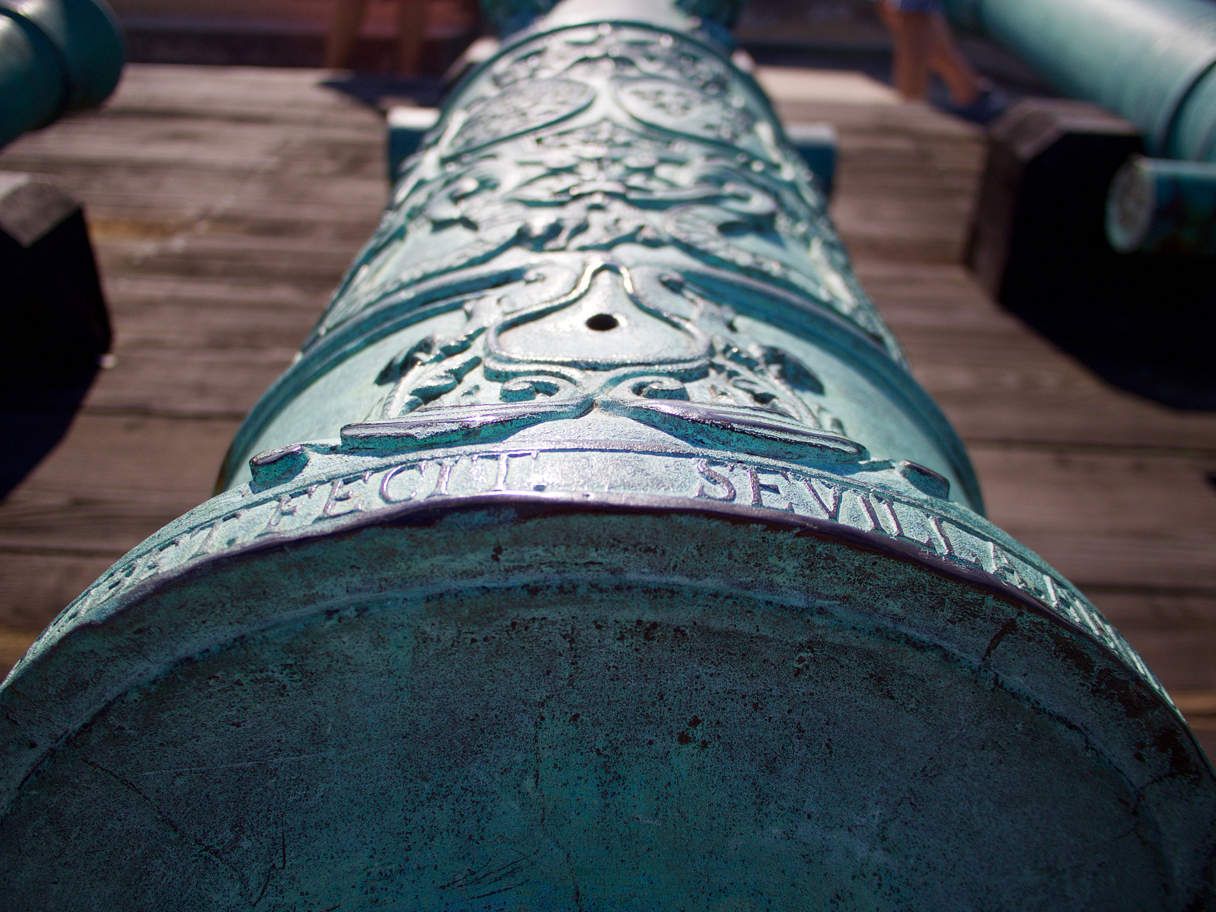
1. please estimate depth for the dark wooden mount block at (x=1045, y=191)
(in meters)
1.78 m or so.
